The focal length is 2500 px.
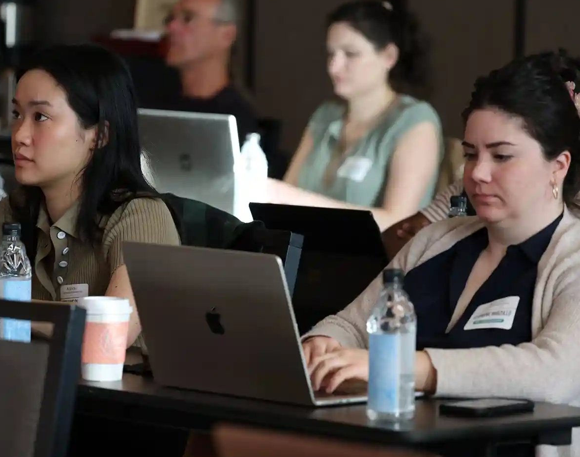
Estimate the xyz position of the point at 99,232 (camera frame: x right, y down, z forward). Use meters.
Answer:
(-0.38, 0.01, 5.02)

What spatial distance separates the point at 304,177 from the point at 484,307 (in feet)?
15.2

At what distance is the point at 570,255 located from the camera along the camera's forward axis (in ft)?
13.8

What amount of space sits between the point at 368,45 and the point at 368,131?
0.32 meters

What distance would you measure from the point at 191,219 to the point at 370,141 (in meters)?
3.58

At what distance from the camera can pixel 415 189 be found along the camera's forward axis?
8101 millimetres

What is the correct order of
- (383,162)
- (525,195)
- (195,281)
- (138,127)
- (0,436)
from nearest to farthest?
(0,436)
(195,281)
(525,195)
(138,127)
(383,162)

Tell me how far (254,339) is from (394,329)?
23 cm

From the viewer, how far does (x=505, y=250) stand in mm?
4502

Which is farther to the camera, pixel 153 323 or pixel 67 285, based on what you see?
pixel 67 285

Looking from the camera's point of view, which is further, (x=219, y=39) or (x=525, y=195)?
(x=219, y=39)

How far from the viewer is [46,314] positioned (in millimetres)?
2965

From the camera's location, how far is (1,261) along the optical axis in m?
4.91

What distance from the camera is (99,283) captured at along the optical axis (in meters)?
4.98

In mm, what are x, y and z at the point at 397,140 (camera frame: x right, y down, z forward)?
(359, -293, 8320)

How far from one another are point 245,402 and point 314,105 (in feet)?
31.6

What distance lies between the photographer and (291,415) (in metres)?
3.40

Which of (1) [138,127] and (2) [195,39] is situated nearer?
(1) [138,127]

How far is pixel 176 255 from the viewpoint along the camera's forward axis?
3.71 meters

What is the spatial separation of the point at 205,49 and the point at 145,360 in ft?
21.9

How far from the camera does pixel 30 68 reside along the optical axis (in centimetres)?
519

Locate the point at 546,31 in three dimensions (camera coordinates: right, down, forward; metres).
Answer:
(1.17, -0.90, 11.37)

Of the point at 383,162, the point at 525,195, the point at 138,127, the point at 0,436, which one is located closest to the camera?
the point at 0,436
